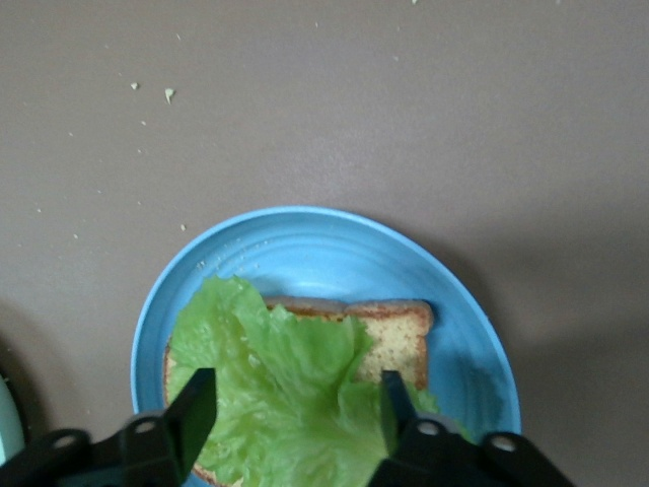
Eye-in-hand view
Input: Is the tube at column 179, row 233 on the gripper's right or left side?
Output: Not in this picture.
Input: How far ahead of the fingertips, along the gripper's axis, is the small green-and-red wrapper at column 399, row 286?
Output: Not in frame.
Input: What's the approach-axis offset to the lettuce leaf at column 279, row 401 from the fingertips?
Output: Roughly 0.011 m.
